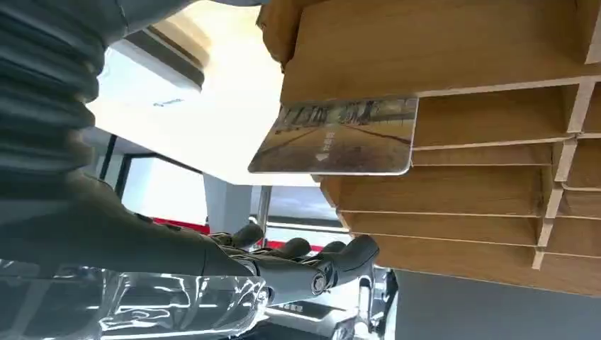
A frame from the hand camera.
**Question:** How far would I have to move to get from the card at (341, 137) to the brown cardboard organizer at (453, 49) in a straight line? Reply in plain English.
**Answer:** About 5.0 centimetres, straight-line.

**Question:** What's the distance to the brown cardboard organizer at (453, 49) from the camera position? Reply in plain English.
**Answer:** Maybe 10.7 centimetres.

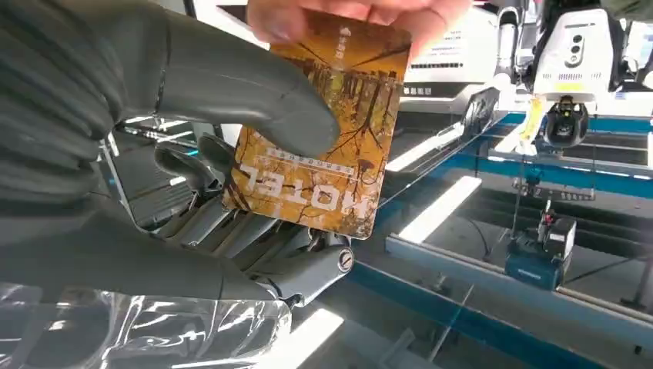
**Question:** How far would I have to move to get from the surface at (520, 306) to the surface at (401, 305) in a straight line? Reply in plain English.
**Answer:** About 72.2 centimetres, straight-line.

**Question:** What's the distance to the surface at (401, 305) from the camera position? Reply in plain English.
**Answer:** Maybe 228.9 centimetres.

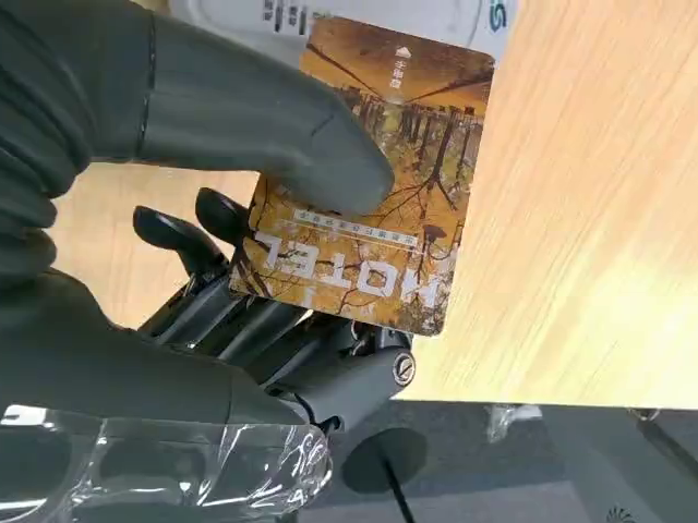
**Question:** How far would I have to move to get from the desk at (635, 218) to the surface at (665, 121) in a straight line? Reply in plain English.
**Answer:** About 6.1 centimetres, straight-line.

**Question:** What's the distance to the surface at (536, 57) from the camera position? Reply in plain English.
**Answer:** Maybe 22.0 centimetres.

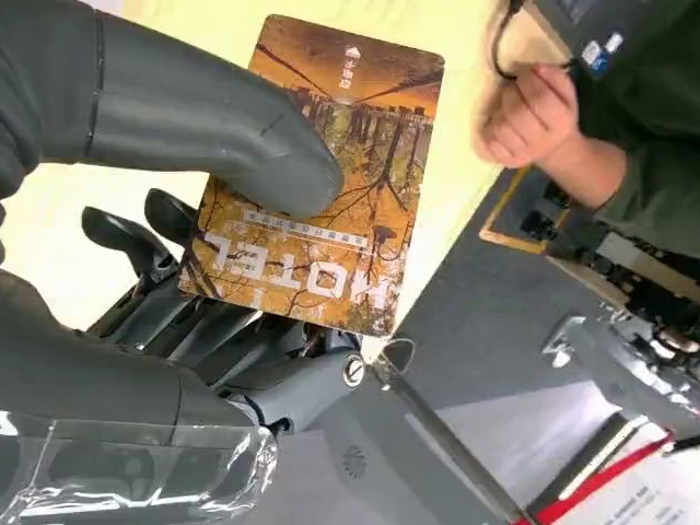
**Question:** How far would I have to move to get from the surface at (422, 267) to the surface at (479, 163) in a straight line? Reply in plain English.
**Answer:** About 13.1 centimetres, straight-line.

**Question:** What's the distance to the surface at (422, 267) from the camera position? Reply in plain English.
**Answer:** Maybe 54.9 centimetres.

